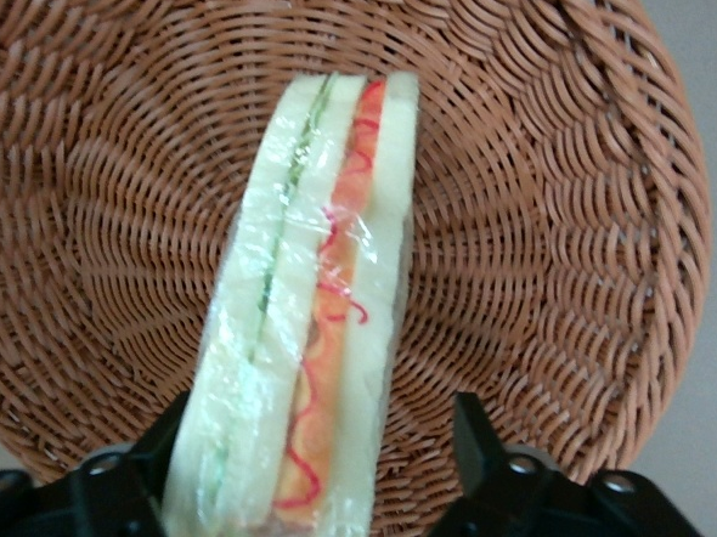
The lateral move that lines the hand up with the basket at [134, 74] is 0.085 m left.
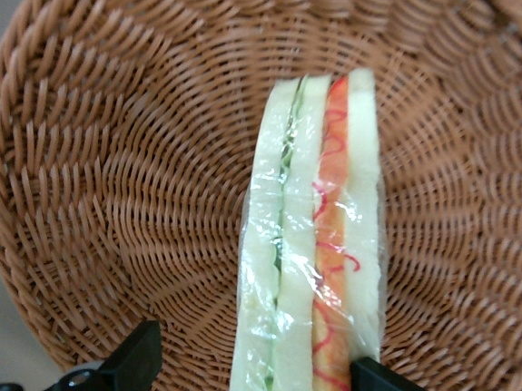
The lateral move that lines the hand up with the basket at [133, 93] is 0.075 m left.
